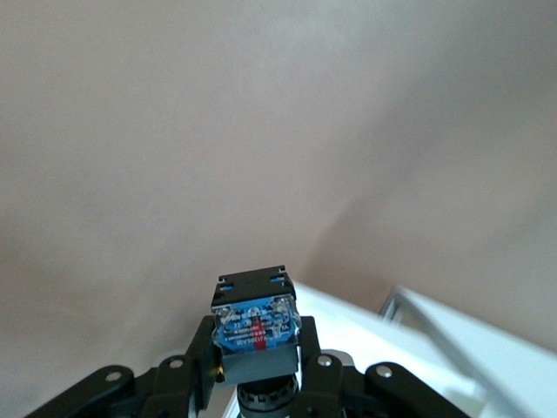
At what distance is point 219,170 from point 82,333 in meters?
0.21

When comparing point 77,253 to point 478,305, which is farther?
point 478,305

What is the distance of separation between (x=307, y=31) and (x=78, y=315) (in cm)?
33.8

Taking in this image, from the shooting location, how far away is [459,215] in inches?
12.86

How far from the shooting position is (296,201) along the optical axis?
1.035 feet

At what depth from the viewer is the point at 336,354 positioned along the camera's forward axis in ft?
0.42

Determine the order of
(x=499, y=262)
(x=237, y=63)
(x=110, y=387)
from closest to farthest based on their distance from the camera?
(x=110, y=387) → (x=237, y=63) → (x=499, y=262)

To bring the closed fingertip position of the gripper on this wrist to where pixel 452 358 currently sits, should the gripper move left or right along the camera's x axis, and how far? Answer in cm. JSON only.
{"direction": "right", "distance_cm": 13.9}

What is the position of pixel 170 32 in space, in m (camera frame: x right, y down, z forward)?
(-0.094, -0.151, 0.284)

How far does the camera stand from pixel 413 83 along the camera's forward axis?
302 millimetres

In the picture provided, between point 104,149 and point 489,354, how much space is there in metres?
0.37

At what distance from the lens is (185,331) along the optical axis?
0.33 m

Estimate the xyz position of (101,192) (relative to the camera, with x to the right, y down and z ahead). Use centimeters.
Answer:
(-16.3, -1.6, 30.4)

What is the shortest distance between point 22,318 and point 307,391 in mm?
345

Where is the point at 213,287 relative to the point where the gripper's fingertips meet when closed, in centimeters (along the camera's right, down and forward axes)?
(-5.4, 1.5, 16.3)

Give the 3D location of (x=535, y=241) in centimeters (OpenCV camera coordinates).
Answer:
(25.5, 3.1, 33.4)

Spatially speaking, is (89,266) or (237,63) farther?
(89,266)

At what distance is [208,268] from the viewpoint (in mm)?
323

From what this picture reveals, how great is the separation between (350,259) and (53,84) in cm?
30.8

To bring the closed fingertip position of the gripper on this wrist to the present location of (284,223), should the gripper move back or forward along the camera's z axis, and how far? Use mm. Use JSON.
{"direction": "forward", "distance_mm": 155}

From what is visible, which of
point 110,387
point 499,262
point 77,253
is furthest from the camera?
point 499,262

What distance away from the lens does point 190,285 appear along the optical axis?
12.76 inches

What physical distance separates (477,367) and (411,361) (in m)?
0.04

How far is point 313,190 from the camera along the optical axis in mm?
315

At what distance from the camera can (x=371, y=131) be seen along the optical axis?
30.7 cm

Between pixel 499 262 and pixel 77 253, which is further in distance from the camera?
pixel 499 262

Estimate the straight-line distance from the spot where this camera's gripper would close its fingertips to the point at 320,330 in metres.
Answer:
0.10
